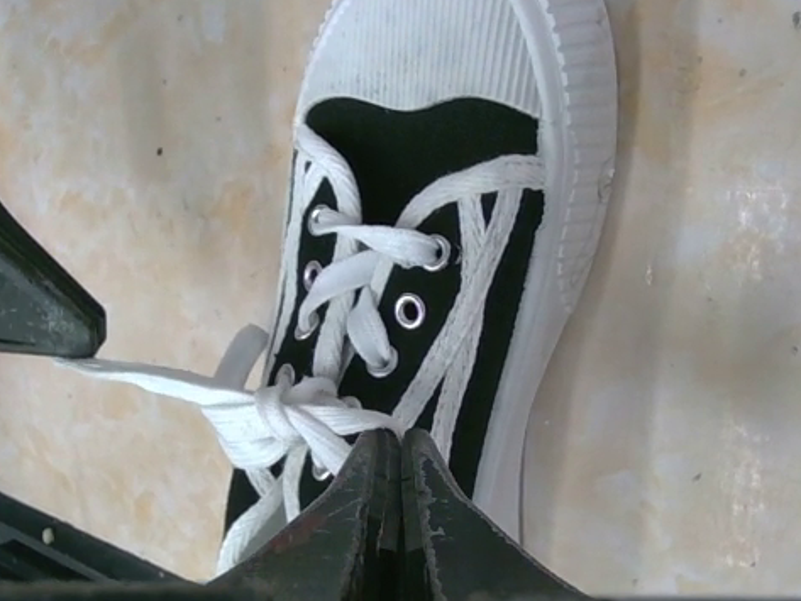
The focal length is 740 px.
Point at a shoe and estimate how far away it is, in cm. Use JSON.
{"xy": [456, 121], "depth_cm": 17.4}
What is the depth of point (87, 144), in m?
0.335
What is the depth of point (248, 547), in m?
0.204
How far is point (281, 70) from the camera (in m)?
0.259
